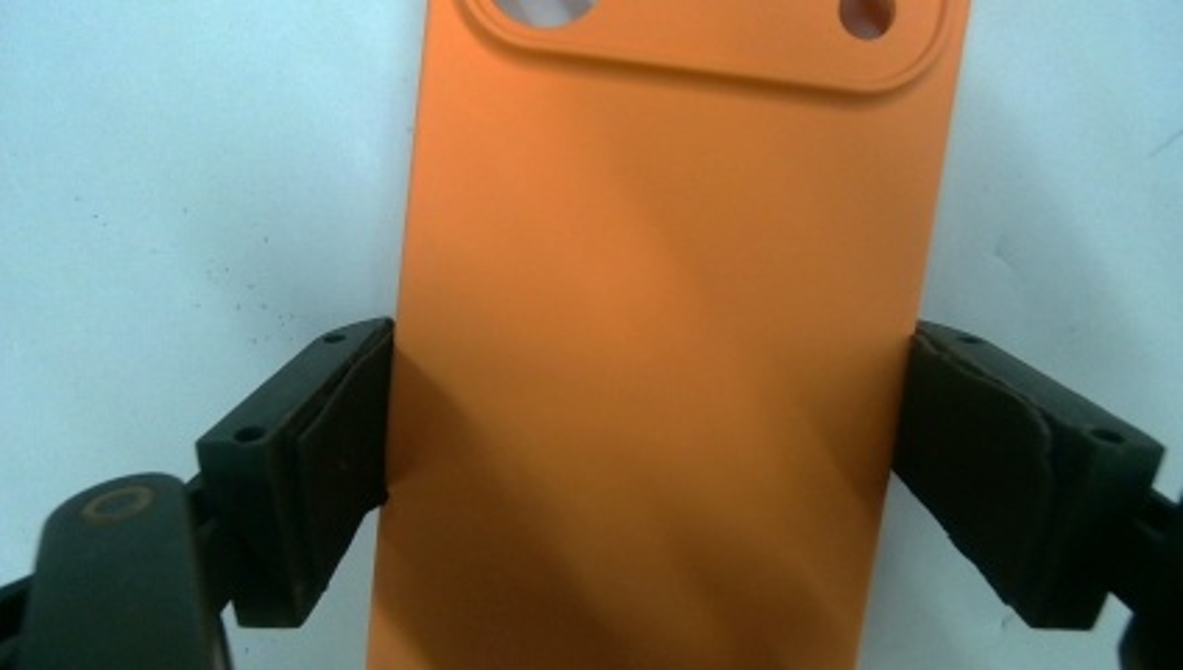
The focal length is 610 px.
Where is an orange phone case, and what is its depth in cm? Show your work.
Location: (679, 149)
Endpoints: (401, 310), (901, 354)
Apparent size = sqrt((901 - 401)^2 + (354 - 310)^2) = 502 px
True size: about 6.6 cm
Depth = focal length * true size / apparent size = 610 * 6.6 / 502 = 8.0 cm
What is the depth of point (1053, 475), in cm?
6.2
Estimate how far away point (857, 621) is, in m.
0.083
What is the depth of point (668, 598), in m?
0.081
